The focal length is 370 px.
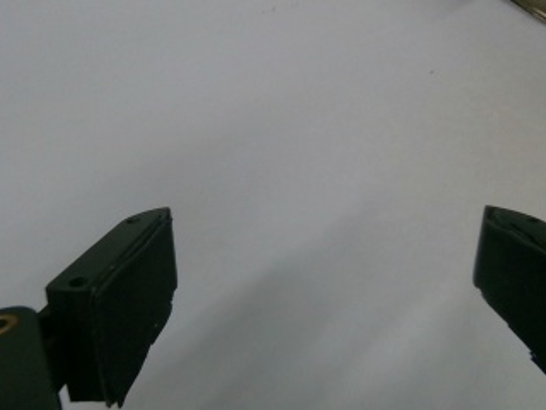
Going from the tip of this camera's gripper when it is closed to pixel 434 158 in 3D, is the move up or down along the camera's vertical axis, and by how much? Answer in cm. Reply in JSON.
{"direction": "up", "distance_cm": 3.0}

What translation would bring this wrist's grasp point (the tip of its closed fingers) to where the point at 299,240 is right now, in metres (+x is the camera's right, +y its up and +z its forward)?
(-0.002, -0.007, 0.040)

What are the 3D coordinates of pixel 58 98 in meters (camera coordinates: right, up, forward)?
(-0.110, 0.055, 0.192)

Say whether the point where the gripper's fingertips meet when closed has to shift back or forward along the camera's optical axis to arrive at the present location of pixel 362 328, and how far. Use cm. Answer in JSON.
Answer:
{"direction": "forward", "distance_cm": 2.2}

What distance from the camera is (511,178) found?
0.172 metres

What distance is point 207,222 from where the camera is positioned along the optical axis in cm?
15.6

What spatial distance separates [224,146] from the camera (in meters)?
0.178

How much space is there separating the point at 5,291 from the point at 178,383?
0.243 feet

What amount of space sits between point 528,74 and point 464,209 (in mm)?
114

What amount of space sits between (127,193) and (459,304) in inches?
5.67

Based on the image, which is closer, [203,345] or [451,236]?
[203,345]

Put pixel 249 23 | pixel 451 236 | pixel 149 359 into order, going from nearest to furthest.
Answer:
1. pixel 149 359
2. pixel 451 236
3. pixel 249 23

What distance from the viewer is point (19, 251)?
14.8 cm

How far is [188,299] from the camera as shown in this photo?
0.458 feet

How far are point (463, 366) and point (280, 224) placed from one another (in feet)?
0.282

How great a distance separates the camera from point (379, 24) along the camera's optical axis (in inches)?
9.20

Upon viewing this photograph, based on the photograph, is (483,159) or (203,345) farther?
(483,159)

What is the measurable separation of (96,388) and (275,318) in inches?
3.06

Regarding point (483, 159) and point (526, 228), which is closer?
point (526, 228)

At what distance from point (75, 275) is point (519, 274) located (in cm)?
8.9

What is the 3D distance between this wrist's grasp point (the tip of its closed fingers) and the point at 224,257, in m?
0.050

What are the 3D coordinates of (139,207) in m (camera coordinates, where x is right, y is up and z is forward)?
(-0.057, -0.001, 0.160)

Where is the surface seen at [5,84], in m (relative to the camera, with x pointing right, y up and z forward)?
(-0.139, 0.063, 0.196)

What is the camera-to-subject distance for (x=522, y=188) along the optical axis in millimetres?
169

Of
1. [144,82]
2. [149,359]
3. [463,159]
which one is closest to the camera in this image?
[149,359]

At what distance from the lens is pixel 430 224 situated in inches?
6.24

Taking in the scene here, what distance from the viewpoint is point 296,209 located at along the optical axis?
0.161 meters
